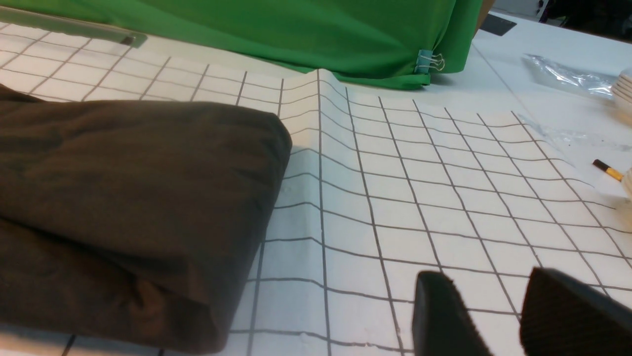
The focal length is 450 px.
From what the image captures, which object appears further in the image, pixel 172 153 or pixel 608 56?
pixel 608 56

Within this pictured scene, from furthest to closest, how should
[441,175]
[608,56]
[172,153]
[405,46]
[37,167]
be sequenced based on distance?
[608,56] > [405,46] > [441,175] > [172,153] > [37,167]

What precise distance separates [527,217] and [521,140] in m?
0.182

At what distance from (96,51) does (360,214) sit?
391mm

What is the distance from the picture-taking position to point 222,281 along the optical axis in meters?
0.242

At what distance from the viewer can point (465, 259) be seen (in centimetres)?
35.8

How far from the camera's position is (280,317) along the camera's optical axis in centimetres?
27.3

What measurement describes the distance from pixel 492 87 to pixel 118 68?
55.6cm

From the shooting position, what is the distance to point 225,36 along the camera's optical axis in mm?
623

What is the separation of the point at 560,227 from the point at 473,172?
0.101 metres

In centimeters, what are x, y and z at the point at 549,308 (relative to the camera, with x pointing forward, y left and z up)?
(10.5, -5.2, -2.8)

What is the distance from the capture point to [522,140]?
576 mm

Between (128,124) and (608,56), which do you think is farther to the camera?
(608,56)

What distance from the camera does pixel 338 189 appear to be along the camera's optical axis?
0.404m

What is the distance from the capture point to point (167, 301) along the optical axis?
0.775ft

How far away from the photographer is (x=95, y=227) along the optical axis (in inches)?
9.67

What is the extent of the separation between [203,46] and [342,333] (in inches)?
19.26

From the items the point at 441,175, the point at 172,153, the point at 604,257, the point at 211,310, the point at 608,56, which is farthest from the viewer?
the point at 608,56

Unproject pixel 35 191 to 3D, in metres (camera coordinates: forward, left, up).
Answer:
(0.257, 0.166, -0.003)

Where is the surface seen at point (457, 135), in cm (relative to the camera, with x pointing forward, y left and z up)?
(55.7, -16.5, 6.3)

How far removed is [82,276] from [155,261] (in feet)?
0.124

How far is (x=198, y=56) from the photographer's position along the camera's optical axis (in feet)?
1.963

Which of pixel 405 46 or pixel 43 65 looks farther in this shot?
pixel 405 46
